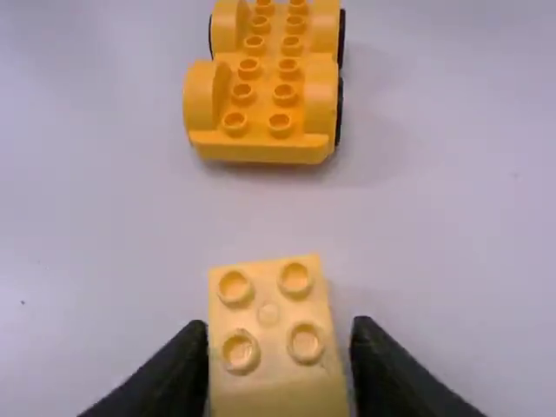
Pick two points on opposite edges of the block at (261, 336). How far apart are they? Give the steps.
True span: about 3.1 cm
Opposite edges: (209, 338), (334, 335)
Span in pixels = sqrt((334 - 209)^2 + (338 - 335)^2) = 125 px
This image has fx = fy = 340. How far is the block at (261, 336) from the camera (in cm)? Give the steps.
Distance = focal length * true span / span in pixels = 340 * 3.1 / 125 = 8.4 cm
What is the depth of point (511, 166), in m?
0.132
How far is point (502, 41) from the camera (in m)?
0.175
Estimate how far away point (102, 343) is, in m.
0.107
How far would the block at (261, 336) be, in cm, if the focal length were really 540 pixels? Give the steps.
Distance = focal length * true span / span in pixels = 540 * 3.1 / 125 = 13.4 cm
